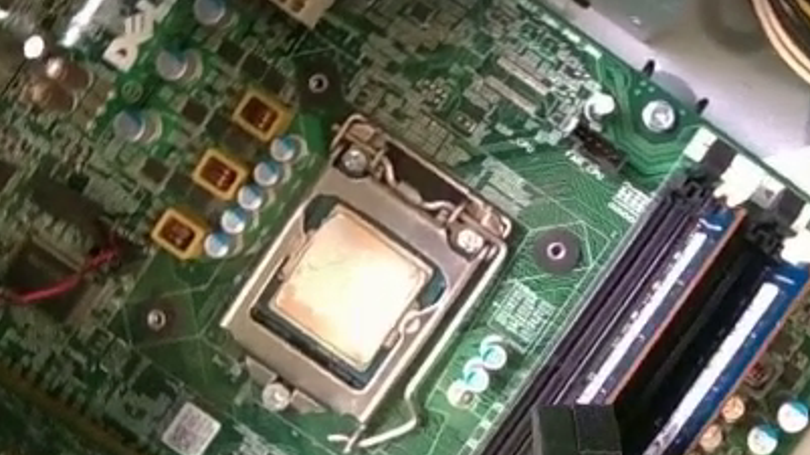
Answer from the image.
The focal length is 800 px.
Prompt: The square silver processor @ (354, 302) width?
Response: 5.0 centimeters

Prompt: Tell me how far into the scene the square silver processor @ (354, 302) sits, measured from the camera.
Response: 20.3 centimeters

